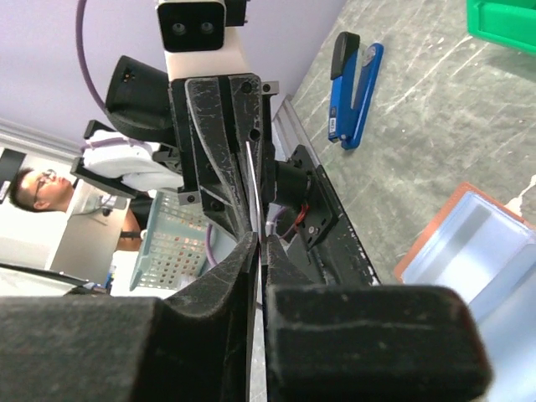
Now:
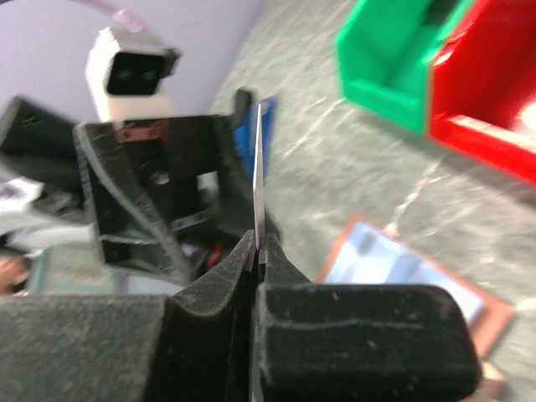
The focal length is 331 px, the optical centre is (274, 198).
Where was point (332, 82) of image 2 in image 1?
[459, 16]
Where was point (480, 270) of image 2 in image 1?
out of view
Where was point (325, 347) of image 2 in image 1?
on the gripper
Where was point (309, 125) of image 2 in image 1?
[422, 72]
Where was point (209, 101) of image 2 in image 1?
[314, 52]
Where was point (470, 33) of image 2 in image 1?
out of view
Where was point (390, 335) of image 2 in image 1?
on the gripper
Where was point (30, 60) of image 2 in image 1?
[149, 15]
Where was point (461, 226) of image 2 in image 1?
out of view
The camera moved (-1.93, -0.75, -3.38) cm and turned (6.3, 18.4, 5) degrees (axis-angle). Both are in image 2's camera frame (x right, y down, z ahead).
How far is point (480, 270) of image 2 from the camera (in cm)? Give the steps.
Same point in image 1: out of view, so can't triangulate
Estimated depth ≈ 24.9 cm
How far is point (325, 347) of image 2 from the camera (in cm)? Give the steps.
Same point in image 1: it moves with the camera, so can't triangulate
Estimated depth ≈ 3.0 cm
